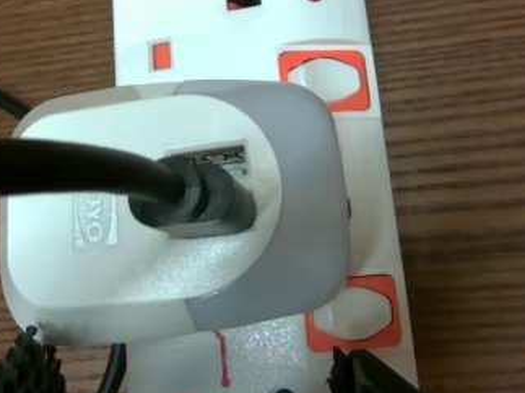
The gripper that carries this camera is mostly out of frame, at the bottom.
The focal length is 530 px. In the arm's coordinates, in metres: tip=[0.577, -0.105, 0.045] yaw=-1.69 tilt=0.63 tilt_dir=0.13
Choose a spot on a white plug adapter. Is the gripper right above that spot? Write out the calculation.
White plug adapter: pixel (109, 281)
Going straight down, the gripper lands at: (223, 356)
Offset right in the image ≈ -0.015 m
Offset up in the image ≈ 0.016 m
Image right, in the arm's axes = (cos(yaw), sin(yaw)) = (cos(-1.69), sin(-1.69)) = (-0.119, -0.993)
Image up, in the arm's axes = (-sin(yaw), cos(yaw)) = (0.993, -0.119)
Move = offset right * image right + offset up * image up = -0.015 * (-0.119, -0.993) + 0.016 * (0.993, -0.119) = (0.018, 0.013) m
Target = tip + move = (0.577, -0.105) + (0.018, 0.013) = (0.595, -0.092) m
Length of the move = sqrt(0.018^2 + 0.013^2) = 0.022 m
Lined up (within 0.02 m)? 0.022 >= 0.02, so no
